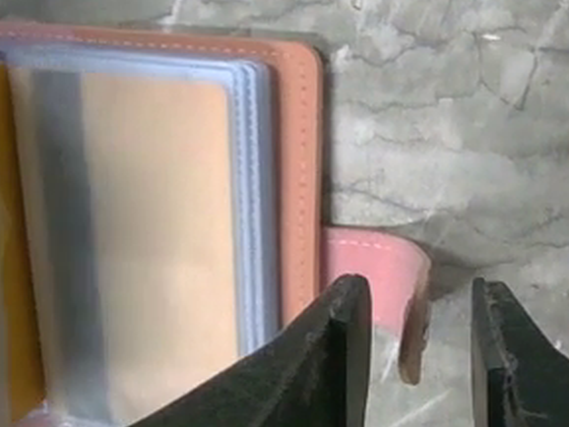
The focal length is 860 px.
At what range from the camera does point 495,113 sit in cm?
17.2

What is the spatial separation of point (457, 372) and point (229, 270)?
5.6cm

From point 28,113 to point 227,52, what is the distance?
48mm

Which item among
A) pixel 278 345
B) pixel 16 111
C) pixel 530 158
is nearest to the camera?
pixel 278 345

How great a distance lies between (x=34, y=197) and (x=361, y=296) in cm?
8.2

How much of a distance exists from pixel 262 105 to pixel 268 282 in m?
0.039

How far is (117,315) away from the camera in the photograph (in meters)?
0.210

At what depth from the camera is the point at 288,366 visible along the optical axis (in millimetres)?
104

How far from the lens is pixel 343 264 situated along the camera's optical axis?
7.56 inches

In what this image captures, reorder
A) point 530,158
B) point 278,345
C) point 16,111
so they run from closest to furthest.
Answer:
1. point 278,345
2. point 530,158
3. point 16,111

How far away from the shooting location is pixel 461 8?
168 mm

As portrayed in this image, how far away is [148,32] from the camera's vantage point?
19.5 cm

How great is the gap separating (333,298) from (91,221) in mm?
82

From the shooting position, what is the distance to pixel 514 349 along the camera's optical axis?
4.09 inches

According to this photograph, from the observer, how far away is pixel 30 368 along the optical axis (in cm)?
22.2

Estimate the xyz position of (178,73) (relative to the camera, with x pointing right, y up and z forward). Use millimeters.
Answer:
(-21, 29, 185)

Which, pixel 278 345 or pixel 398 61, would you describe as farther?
pixel 398 61

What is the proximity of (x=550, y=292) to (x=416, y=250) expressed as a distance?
3.1 centimetres

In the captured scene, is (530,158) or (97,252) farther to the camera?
(97,252)

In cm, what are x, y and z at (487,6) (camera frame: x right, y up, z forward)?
(4.0, 4.1, 16.6)

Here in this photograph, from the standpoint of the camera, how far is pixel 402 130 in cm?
18.1

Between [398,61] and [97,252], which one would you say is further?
[97,252]

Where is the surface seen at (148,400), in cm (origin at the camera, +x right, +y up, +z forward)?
(-3.1, -4.5, 21.5)
